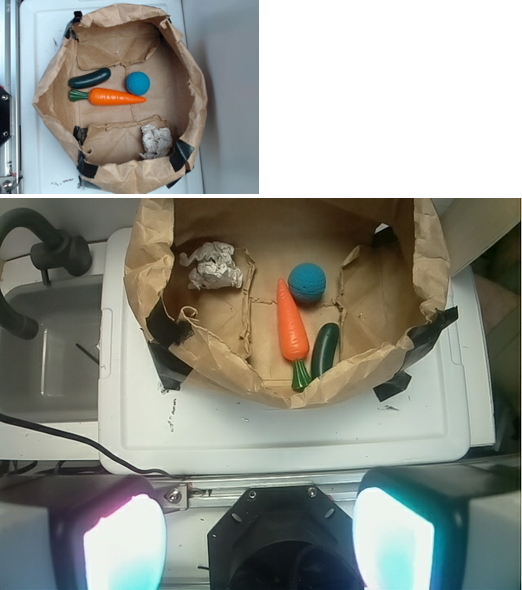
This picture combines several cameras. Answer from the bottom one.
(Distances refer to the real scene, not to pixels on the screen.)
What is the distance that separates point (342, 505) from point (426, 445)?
0.12m

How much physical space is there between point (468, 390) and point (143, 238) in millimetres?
366

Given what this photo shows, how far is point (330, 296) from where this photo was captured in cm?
30.3

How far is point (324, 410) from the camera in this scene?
0.965 feet

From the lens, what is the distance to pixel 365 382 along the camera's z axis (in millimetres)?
181

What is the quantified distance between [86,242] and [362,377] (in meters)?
0.38

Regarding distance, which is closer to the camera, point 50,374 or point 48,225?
point 48,225

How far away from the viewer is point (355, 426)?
0.958 feet

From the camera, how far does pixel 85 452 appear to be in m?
0.30

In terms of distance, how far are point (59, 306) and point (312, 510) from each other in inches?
16.81

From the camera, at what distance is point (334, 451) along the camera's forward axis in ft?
0.95

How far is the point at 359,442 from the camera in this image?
0.953 feet

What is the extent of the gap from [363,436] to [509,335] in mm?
329

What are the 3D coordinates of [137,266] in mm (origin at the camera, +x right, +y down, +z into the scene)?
(-85, -101, 201)

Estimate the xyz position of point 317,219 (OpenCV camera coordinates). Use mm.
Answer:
(77, -197, 286)

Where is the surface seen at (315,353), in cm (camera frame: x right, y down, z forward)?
(7.1, -4.7, 28.6)

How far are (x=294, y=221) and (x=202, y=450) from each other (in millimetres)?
274

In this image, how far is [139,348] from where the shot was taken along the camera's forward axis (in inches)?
12.08

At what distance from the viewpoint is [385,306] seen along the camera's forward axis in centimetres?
29.8
